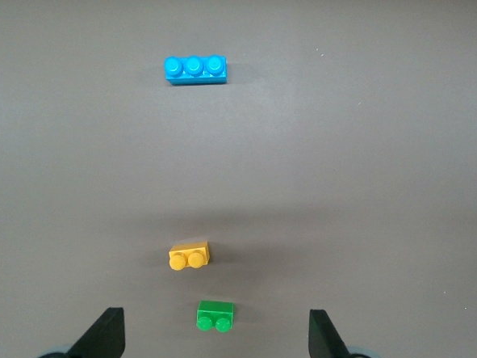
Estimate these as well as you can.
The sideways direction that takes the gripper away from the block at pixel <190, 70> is right.
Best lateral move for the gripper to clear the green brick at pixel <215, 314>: right.
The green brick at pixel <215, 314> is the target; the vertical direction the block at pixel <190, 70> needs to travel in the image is down.
